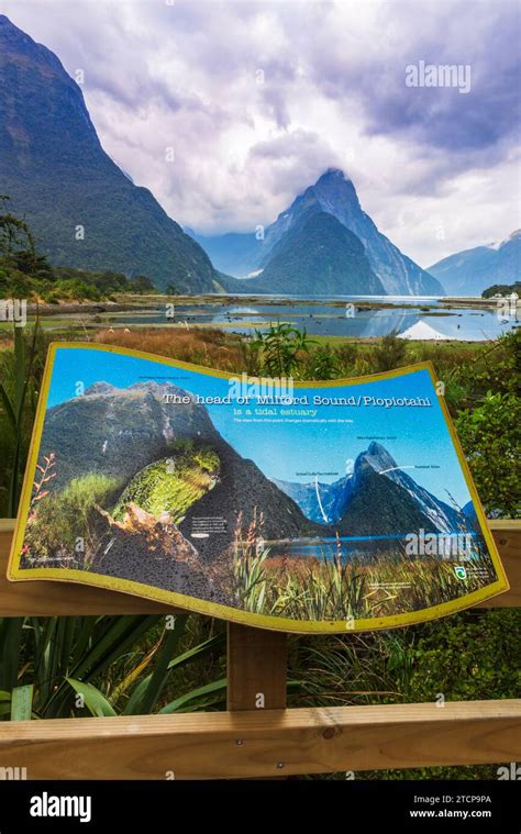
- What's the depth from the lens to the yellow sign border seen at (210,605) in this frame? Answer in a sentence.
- The camera is 126 cm from the yellow sign border seen at (210,605).
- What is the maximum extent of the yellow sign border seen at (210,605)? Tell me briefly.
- Estimated 85 cm.
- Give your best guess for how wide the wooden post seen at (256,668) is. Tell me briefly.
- I'd say 11 cm.
